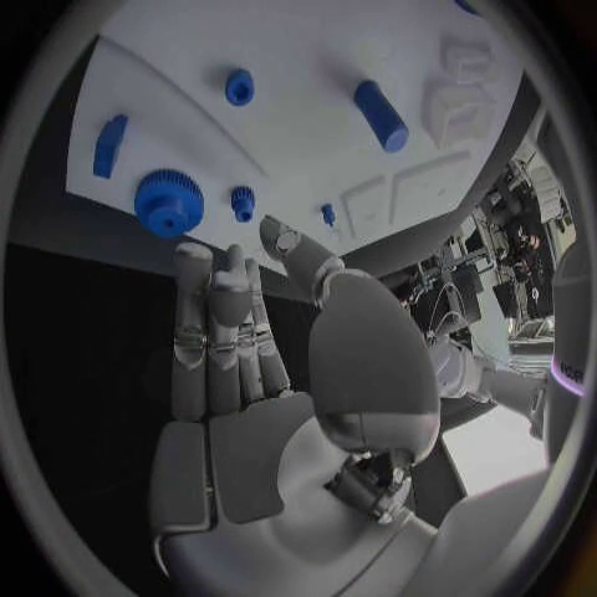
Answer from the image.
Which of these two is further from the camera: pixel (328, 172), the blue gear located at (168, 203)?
pixel (328, 172)

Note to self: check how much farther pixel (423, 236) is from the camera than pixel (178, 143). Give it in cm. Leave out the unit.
26.3

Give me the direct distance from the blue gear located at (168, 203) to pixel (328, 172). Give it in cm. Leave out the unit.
13.9

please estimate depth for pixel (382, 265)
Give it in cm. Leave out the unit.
51.6

